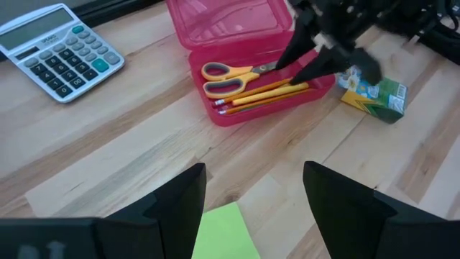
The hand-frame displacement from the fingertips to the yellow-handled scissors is 0.1 inches left, 0.3 inches up and 12.2 inches forward.
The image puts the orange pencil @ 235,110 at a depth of 14.3 inches.
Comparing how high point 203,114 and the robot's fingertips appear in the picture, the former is higher.
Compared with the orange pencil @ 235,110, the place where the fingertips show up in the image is lower.
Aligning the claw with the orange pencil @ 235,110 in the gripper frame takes 0.2 inches left and 1.4 inches down.
